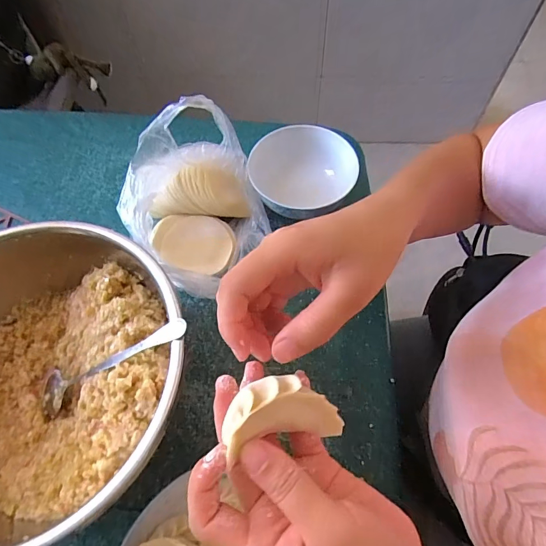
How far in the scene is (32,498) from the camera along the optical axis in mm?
311

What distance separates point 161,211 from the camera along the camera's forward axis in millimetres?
467

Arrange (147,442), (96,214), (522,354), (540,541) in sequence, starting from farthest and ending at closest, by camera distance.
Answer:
(96,214)
(147,442)
(522,354)
(540,541)

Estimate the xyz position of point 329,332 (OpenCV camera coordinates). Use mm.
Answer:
(30, 31, 205)

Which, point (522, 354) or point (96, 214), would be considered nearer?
point (522, 354)

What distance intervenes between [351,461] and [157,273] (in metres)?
0.241

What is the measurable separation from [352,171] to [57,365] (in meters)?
0.370

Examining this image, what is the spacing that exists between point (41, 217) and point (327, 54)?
3.592 ft

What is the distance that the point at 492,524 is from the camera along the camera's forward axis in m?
0.228

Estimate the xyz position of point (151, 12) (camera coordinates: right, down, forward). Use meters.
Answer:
(-0.366, -0.783, 1.168)

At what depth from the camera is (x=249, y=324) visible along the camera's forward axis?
0.232 meters

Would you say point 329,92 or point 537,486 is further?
point 329,92

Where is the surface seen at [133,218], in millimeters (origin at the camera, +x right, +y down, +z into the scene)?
(-130, -50, 361)

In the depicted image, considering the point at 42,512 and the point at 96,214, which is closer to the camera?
the point at 42,512

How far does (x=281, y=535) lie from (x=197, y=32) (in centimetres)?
141.5

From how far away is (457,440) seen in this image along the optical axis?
10.69 inches

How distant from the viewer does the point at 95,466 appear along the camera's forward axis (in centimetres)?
29.8

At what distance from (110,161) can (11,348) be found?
274mm

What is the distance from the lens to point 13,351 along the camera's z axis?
0.384 meters

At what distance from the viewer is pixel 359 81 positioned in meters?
1.365

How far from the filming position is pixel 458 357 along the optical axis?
28.0 centimetres

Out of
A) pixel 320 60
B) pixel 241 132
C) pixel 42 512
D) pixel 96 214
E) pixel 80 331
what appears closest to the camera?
pixel 42 512

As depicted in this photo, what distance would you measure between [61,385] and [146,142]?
0.238 metres
